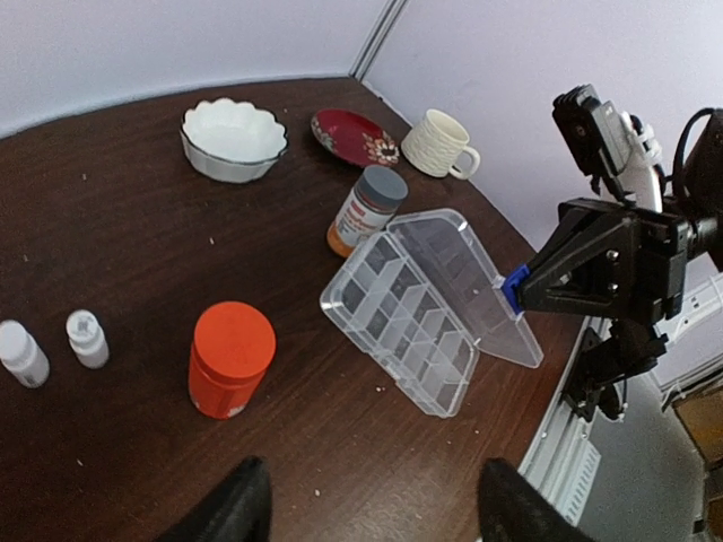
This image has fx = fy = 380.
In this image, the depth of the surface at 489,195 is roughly 75.4 centimetres.
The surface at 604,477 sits 43.4 centimetres from the camera.
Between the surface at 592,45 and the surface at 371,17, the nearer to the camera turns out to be the surface at 592,45.
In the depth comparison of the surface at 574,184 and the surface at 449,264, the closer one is the surface at 449,264.
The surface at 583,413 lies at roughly 47.7 centimetres from the camera.
